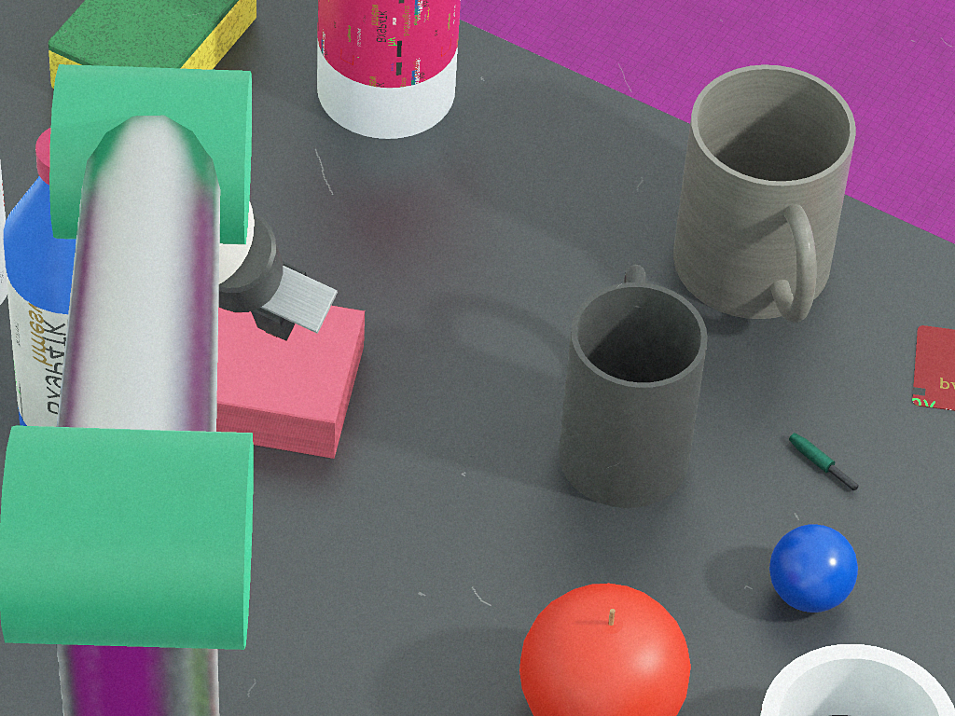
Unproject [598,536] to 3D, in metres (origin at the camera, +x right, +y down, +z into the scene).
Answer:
(0.060, 0.089, 1.744)

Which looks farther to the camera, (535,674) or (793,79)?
(793,79)

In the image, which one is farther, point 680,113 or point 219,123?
point 680,113

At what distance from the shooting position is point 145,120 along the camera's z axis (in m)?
1.293

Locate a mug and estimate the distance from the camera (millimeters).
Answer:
[759, 222], 1780 millimeters

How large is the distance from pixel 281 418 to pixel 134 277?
0.581 m

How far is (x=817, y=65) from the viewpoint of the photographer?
308.6 centimetres

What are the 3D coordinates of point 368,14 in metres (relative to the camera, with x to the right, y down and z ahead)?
(-0.057, -0.180, 1.835)

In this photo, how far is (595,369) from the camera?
66.42 inches

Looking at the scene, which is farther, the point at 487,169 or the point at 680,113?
the point at 680,113

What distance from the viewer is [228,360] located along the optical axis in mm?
1765

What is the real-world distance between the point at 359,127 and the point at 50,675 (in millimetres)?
384

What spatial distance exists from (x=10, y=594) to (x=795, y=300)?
807 millimetres

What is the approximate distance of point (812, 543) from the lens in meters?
1.694

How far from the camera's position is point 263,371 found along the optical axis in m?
1.762

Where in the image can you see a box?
(288, 380)

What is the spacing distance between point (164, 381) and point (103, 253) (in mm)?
104

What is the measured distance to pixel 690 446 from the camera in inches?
69.04

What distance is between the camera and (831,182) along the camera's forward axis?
1.772m
